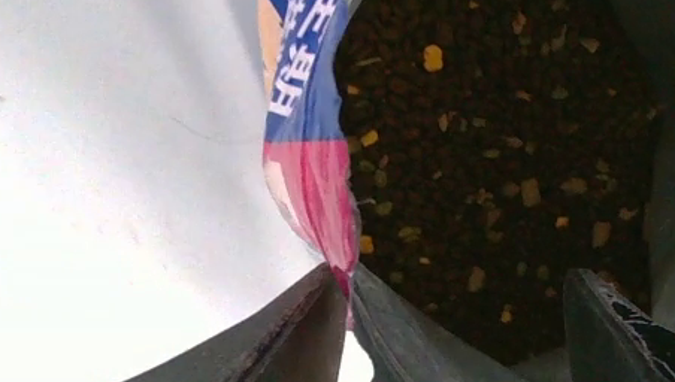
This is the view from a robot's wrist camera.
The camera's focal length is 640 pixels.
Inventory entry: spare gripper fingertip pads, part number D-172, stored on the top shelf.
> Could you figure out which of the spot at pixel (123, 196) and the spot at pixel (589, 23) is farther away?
the spot at pixel (123, 196)
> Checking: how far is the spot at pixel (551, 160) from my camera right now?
around 329 millimeters
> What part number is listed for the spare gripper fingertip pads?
D-172
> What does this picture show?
Dark gripper fingers pinch a blue and pink printed plastic strip beside a mass of dark brown granules mixed with lighter bits, with a plain white surface on the left.
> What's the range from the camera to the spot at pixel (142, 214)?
around 423 millimeters
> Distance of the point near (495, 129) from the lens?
around 323 millimeters
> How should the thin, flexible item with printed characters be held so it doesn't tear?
Pinch it gently, without yanking
